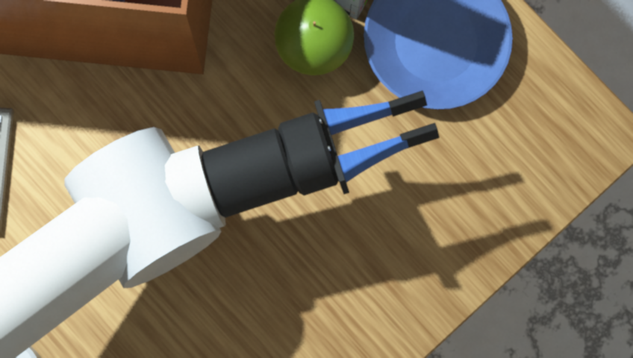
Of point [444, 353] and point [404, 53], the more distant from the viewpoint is point [444, 353].
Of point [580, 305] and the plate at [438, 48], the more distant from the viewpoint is point [580, 305].
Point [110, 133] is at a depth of 1.46 metres.
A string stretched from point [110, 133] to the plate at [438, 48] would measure 0.36 metres.
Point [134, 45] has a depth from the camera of 1.38 metres.
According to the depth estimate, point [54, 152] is 1.45 metres from the camera.
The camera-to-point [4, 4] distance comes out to 1.28 metres.
